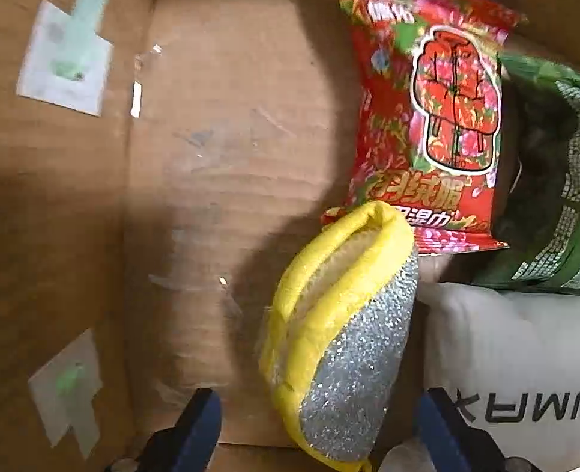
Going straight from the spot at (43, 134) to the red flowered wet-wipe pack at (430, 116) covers twelve centimetres.
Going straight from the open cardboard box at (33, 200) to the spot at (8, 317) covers four centimetres.
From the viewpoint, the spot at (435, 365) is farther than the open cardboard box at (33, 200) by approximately five centimetres.
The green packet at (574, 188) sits eleven centimetres from the camera.
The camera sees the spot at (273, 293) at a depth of sixteen centimetres.
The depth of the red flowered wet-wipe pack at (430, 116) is eleven centimetres.
